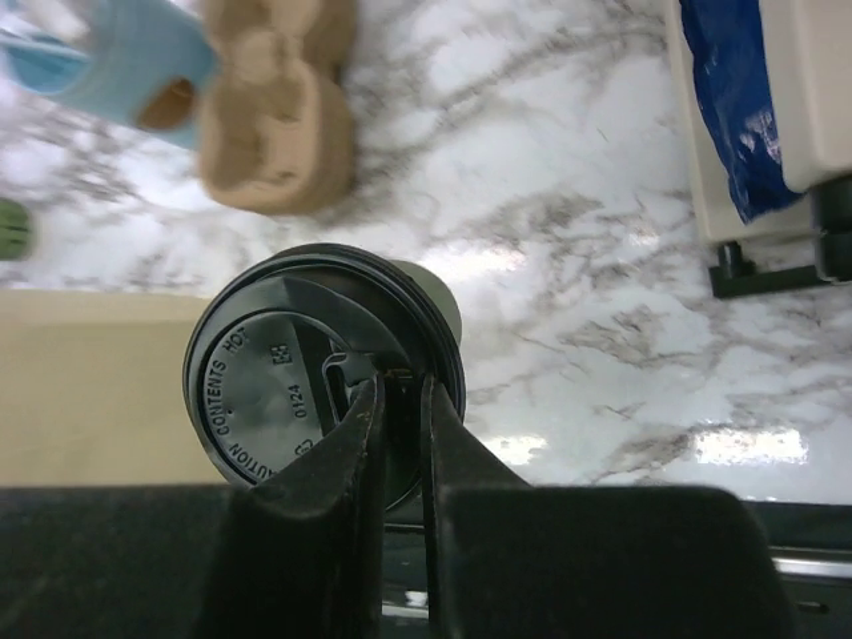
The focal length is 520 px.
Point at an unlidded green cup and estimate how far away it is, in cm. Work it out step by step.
Position in the image: (16, 229)
Edge pixels: (15, 203), (15, 258)
Size in the image = 258 - 203 = 55 px
True size ≈ 5.9 cm
Depth = focal length · true size / size in the image = 520 · 5.9 / 55 = 55.8 cm
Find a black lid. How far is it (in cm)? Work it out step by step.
Position in the image: (302, 326)
Edge pixels: (187, 349), (464, 390)
Size in the image = √((464 - 187)² + (390 - 349)²) = 280 px
True size ≈ 8.7 cm
Depth = focal length · true size / size in the image = 520 · 8.7 / 280 = 16.2 cm
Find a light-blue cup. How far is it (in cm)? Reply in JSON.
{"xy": [147, 45], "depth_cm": 35.6}
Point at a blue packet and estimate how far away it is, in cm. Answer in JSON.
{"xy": [723, 29], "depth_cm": 28.8}
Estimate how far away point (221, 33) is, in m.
0.388
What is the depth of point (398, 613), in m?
0.094
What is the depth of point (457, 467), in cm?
8.4
